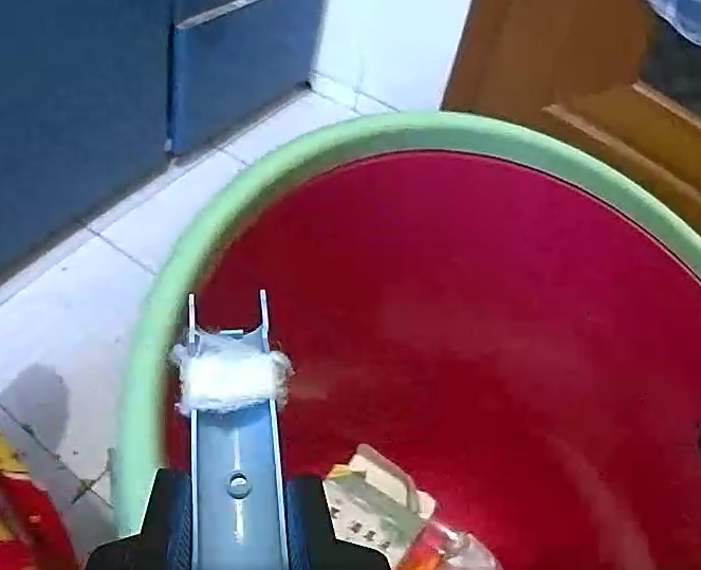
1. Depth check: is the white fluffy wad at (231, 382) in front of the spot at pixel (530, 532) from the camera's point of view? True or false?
true
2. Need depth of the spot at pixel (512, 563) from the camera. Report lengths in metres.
It's roughly 0.342 m from the lens.
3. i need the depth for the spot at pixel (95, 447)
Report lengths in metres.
Estimated at 0.732 m.
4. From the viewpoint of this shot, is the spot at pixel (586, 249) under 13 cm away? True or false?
false
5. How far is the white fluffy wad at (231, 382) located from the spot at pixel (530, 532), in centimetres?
Looks like 27.3 cm.
